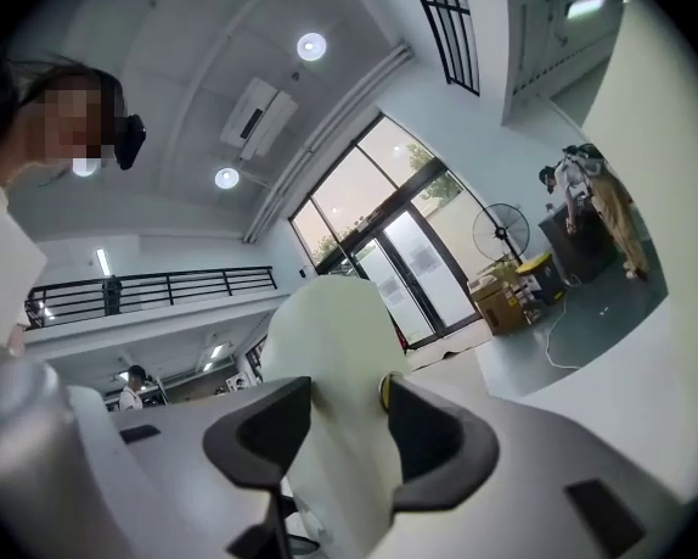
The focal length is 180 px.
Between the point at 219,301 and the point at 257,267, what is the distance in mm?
1622

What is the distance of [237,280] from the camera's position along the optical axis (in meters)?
4.033

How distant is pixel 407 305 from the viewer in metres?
3.308

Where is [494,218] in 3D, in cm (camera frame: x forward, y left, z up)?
(226.5, -217.0, 92.1)

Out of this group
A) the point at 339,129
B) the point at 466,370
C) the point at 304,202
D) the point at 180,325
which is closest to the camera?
the point at 466,370

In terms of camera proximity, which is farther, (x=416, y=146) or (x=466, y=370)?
(x=416, y=146)

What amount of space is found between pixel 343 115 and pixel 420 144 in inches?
66.76

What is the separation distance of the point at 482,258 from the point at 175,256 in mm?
6006

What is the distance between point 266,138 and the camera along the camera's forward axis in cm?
310.5

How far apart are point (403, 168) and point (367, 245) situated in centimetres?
164.4

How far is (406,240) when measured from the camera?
3.241 meters

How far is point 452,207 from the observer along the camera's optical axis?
9.037ft

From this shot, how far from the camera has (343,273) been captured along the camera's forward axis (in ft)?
13.151

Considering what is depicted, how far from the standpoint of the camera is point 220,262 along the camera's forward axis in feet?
12.926

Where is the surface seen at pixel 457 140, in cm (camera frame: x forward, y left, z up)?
(230.5, -175.5, 224.4)

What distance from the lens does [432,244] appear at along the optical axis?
117.79 inches

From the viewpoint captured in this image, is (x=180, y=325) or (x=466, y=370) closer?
(x=466, y=370)

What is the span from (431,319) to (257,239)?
5.089 m

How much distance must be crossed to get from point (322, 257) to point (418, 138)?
3.154m

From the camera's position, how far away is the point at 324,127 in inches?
125.71

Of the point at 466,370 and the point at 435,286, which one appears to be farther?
the point at 435,286

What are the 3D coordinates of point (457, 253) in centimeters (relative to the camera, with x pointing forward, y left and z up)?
(278.1, -180.5, 43.1)

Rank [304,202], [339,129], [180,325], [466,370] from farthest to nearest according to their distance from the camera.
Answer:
[304,202] → [339,129] → [180,325] → [466,370]
